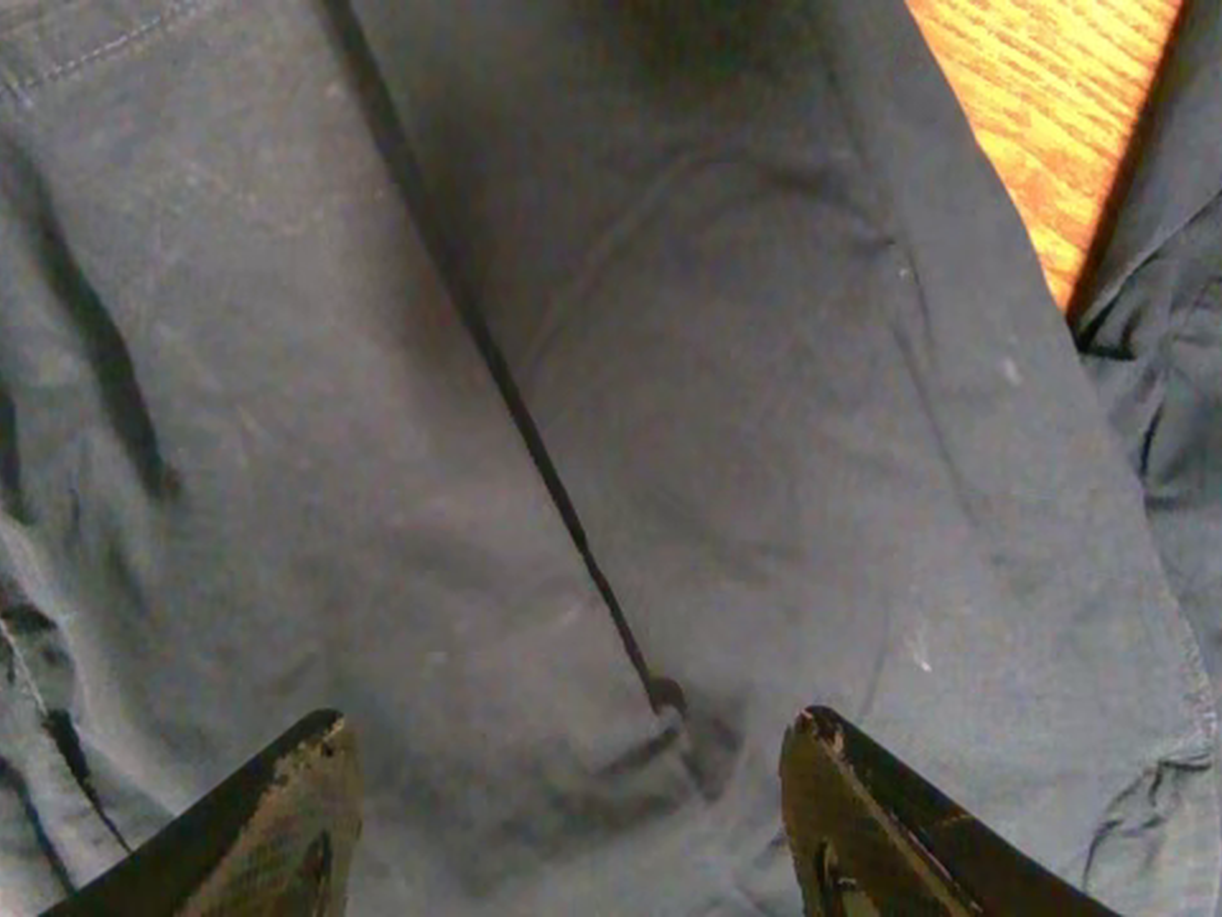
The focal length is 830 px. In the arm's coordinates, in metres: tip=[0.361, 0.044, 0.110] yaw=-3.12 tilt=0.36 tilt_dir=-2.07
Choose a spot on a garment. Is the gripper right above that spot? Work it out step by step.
Garment: at (423, 365)
Where the gripper would land: (485, 530)
Gap right in the image ≈ -0.014 m
Gap up in the image ≈ 0.041 m
Image right, in the arm's axes = (cos(yaw), sin(yaw)) = (cos(-3.12), sin(-3.12)) = (-1.000, -0.022)
Image up, in the arm's axes = (-sin(yaw), cos(yaw)) = (0.022, -1.000)
Move = gap right × image right + gap up × image up = -0.014 × (-1.000, -0.022) + 0.041 × (0.022, -1.000) = (0.015, -0.041) m
New position = tip + move = (0.361, 0.044) + (0.015, -0.041) = (0.376, 0.003) m
Length of the move = √(0.015² + (-0.041)²) = 0.044 m
Lined up (within 0.02 m)? 0.044 ≥ 0.02, so no
